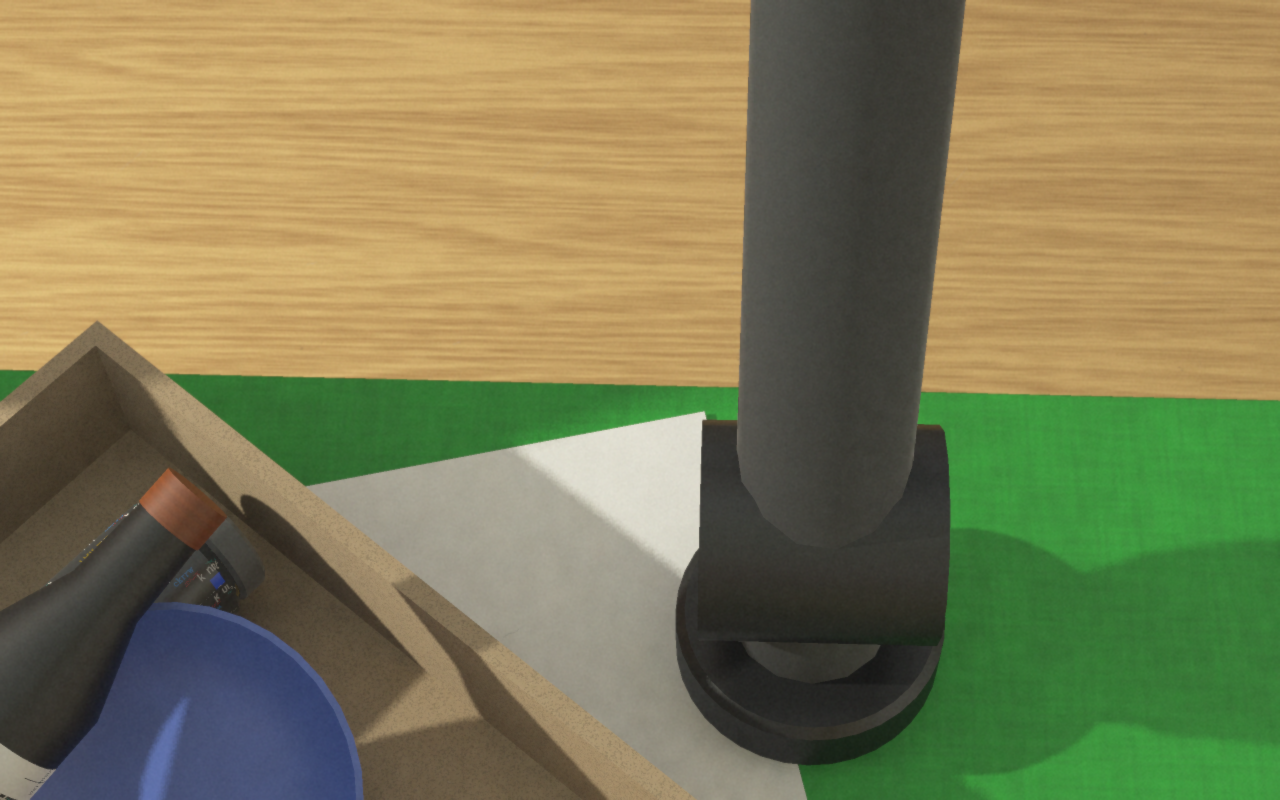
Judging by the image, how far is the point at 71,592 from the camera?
834mm

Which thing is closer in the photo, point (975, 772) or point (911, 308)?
point (911, 308)

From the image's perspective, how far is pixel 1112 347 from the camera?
1780 mm

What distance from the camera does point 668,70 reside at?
1945 mm

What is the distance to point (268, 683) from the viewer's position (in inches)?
35.07

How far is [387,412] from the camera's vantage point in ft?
3.404

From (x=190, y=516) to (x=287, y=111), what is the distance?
3.734 ft

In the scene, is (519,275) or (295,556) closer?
(295,556)

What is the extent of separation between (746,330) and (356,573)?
236 mm

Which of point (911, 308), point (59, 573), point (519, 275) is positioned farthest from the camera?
point (519, 275)

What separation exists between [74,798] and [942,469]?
1.257ft

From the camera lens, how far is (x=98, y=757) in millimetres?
904

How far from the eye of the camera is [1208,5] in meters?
1.974

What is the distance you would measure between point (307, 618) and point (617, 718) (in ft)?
0.482

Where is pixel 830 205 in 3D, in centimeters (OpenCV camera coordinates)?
(6.2, -6.4, 71.4)

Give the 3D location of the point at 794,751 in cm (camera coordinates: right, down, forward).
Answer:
(6.5, 14.9, 92.1)

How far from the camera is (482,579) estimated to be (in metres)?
0.986

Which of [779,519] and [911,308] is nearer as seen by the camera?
[911,308]

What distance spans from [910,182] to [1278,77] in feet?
4.342

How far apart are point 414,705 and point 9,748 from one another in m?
0.191

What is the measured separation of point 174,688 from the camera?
89.9cm

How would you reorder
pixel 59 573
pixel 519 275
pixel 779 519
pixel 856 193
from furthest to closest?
pixel 519 275 → pixel 59 573 → pixel 779 519 → pixel 856 193

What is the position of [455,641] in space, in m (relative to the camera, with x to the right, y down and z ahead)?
(-0.076, 0.099, 0.894)
